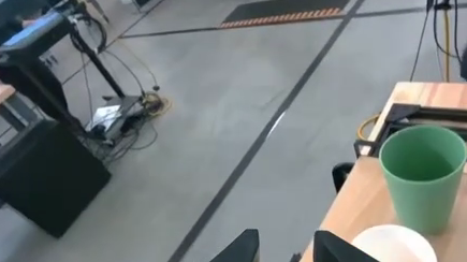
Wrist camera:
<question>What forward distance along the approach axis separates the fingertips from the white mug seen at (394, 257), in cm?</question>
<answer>The axial distance from the jaws to the white mug seen at (394, 257) is 23.0 centimeters.</answer>
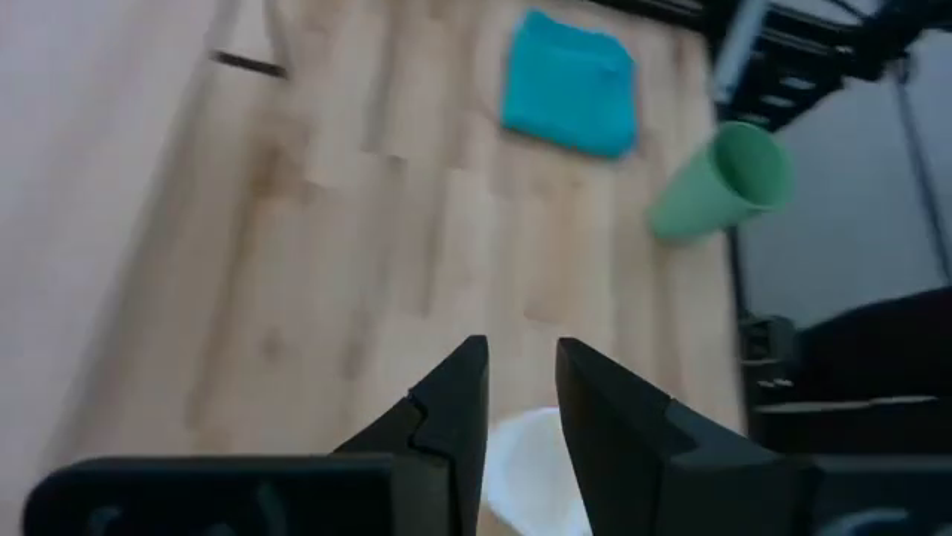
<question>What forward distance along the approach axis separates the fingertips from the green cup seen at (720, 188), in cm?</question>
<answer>The axial distance from the jaws to the green cup seen at (720, 188) is 36.9 centimeters.</answer>
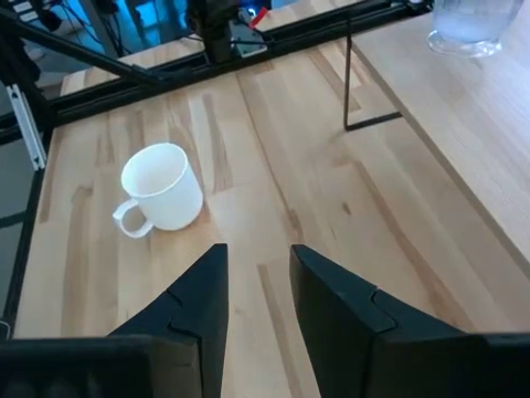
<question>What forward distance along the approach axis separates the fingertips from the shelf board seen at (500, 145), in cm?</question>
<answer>The axial distance from the jaws to the shelf board seen at (500, 145) is 18.8 centimeters.</answer>
